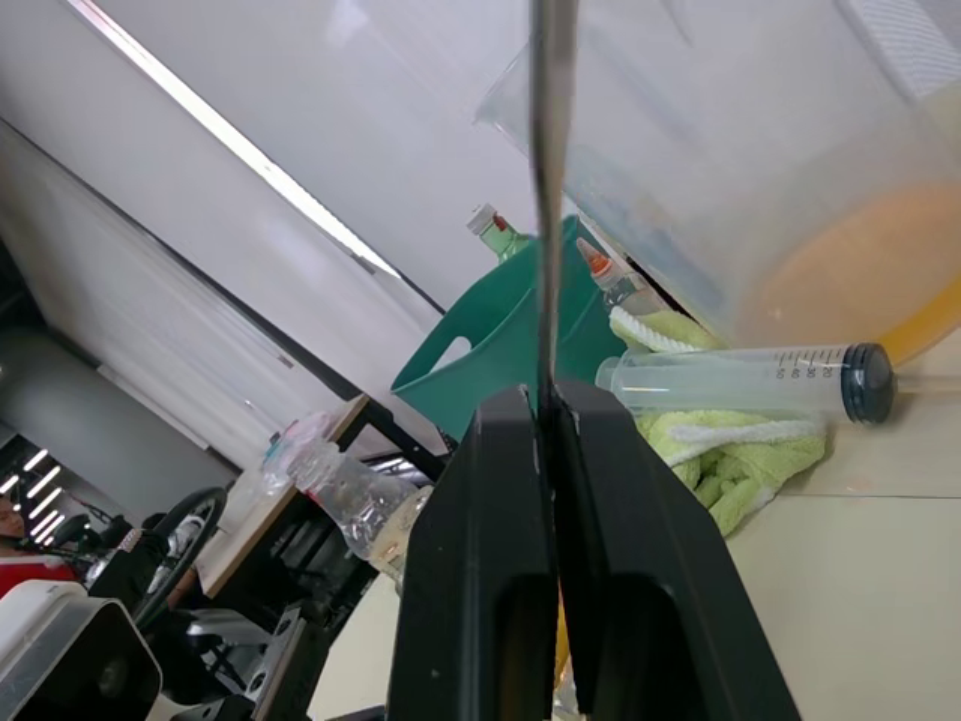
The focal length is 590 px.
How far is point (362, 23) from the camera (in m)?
0.997
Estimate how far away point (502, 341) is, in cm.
45.1
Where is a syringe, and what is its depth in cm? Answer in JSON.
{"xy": [816, 379], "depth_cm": 30.5}
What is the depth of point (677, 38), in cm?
26.6
